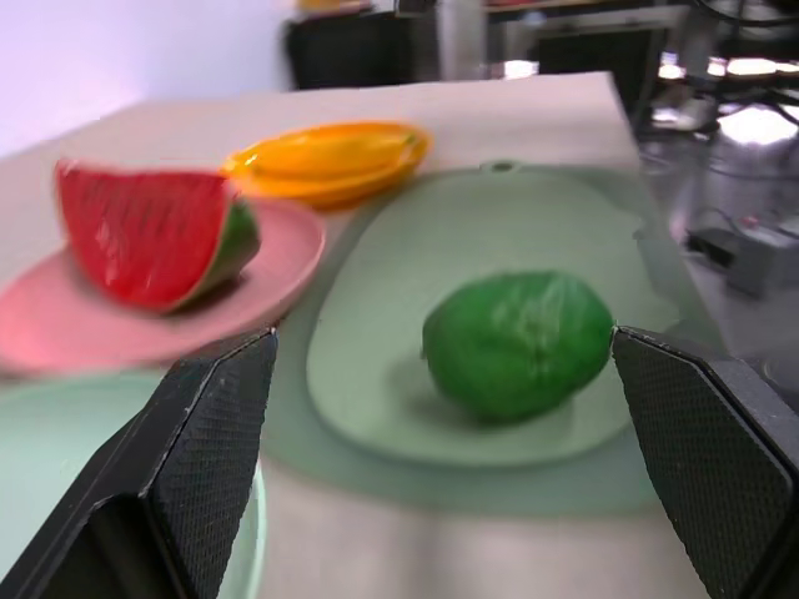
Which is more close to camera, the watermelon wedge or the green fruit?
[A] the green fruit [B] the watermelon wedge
A

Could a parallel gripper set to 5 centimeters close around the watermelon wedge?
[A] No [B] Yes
A

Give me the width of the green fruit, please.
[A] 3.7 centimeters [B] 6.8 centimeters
B

